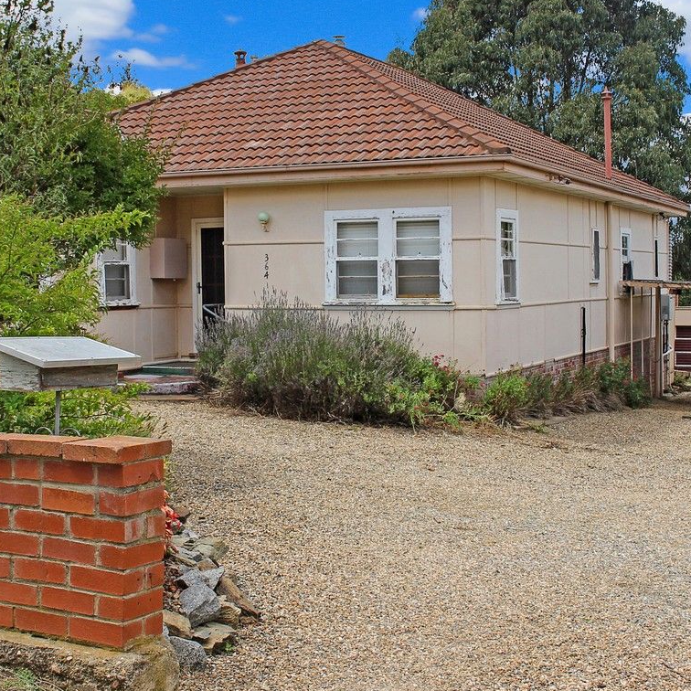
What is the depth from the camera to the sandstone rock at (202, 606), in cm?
533.6
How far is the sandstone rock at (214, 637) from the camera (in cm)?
519.1
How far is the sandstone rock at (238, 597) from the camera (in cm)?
568.0
